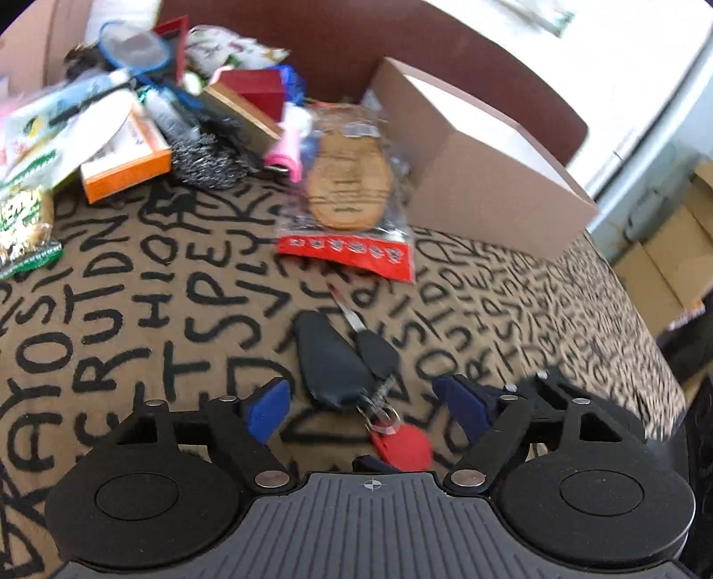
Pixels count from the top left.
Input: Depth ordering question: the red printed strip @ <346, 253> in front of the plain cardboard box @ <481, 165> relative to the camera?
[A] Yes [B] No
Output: A
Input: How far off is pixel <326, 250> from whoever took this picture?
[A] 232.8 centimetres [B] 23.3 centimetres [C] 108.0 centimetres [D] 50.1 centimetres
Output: B
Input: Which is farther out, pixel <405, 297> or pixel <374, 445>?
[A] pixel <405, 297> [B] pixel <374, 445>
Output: A
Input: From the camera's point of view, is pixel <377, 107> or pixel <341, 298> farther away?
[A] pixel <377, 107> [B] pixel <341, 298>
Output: A
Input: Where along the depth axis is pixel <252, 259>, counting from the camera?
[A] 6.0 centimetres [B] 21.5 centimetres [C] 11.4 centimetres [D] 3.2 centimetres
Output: B
